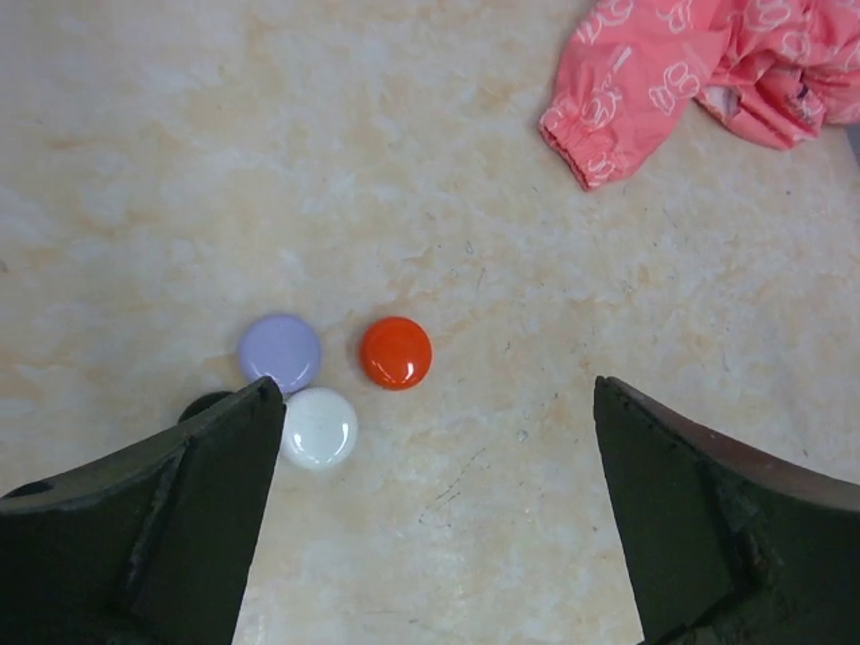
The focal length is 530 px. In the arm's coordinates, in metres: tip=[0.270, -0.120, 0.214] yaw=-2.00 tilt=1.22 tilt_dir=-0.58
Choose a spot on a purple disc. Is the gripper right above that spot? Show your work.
Purple disc: at (278, 348)
Going straight down, the gripper lands at: (329, 447)
Offset right in the picture ≈ -0.034 m
Offset up in the picture ≈ 0.056 m
Picture right, in the arm's axes = (cos(yaw), sin(yaw)) = (cos(-2.00), sin(-2.00)) = (-0.416, -0.909)
Picture up, in the arm's axes = (-sin(yaw), cos(yaw)) = (0.909, -0.416)
Move = offset right · picture right + offset up · picture up = -0.034 · (-0.416, -0.909) + 0.056 · (0.909, -0.416) = (0.065, 0.008) m
Goal = tip + move = (0.270, -0.120) + (0.065, 0.008) = (0.335, -0.112) m
Distance to move = √(0.065² + 0.008²) = 0.065 m
Lined up (within 0.02 m)? 0.065 ≥ 0.02, so no
